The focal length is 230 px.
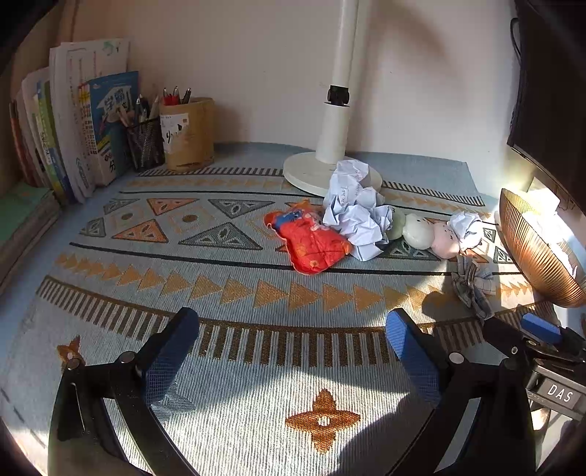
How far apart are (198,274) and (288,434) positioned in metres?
0.15

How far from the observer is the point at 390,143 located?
1.290 ft

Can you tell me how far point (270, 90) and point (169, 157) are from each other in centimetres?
21.6

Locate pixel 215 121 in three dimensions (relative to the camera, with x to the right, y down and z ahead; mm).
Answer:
(-148, -244, 381)

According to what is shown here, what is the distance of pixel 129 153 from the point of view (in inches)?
13.25

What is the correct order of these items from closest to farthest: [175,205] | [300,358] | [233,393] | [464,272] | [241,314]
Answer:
[233,393] < [300,358] < [241,314] < [464,272] < [175,205]

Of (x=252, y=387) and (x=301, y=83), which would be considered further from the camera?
(x=301, y=83)

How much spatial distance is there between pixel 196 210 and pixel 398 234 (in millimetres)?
236

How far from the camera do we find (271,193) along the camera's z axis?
11.75 inches

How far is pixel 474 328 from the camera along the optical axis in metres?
0.15

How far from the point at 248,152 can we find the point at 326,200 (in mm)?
235

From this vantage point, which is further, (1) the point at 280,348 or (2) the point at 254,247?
(2) the point at 254,247

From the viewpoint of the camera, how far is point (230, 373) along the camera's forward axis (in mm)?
124

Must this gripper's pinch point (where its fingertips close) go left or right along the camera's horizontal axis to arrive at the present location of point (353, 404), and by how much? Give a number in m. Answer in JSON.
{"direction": "right", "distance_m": 0.040}

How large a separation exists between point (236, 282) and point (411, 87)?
1.484ft

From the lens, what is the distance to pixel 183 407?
0.10 meters

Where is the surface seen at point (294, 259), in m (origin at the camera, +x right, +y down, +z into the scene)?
(0.003, 0.013, 0.194)

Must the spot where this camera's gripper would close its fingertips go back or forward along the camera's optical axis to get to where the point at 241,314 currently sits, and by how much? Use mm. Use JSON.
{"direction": "forward", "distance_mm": 29}

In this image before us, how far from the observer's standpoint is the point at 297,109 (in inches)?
14.39

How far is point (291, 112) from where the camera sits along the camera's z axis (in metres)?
0.37

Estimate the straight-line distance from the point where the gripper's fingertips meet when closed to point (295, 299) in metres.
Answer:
0.04

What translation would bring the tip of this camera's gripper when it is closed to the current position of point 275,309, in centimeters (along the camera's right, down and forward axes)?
(-1.1, 1.5, 3.5)

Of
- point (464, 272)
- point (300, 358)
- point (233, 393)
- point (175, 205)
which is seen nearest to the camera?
point (233, 393)

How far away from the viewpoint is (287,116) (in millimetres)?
377

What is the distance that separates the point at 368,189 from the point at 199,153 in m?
0.28

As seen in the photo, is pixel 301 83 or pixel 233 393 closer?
pixel 233 393

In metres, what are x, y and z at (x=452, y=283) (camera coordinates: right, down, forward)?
(0.174, 0.042, 0.193)
